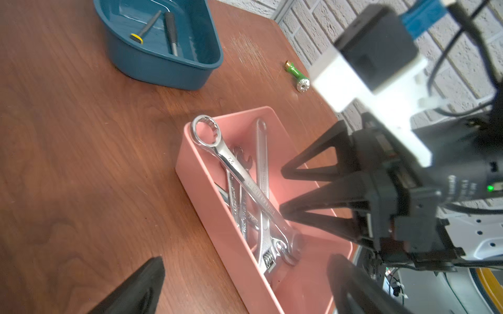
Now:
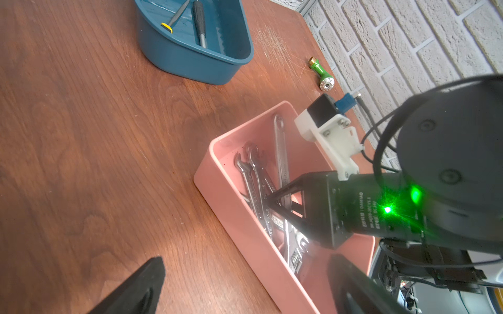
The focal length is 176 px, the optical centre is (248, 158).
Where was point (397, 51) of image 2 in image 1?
hidden
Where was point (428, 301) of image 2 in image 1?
[416, 287]
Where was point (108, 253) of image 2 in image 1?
[77, 260]
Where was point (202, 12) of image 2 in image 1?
[173, 22]
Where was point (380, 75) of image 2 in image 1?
hidden
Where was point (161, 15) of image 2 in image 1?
[132, 27]
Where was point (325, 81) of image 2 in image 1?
[301, 82]
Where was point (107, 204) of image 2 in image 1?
[75, 211]
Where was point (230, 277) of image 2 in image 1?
[209, 276]
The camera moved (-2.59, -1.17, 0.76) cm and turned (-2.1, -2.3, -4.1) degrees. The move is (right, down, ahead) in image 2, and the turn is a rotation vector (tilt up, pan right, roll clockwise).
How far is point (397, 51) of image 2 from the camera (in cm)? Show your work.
Match in image 1: hidden, so can't triangulate
Estimated depth ≈ 55.0 cm
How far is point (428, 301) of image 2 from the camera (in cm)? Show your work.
Match in image 1: (416, 287)
Lens distortion: small, but non-square pixels can throw off triangulation
Estimated depth ≈ 44.8 cm
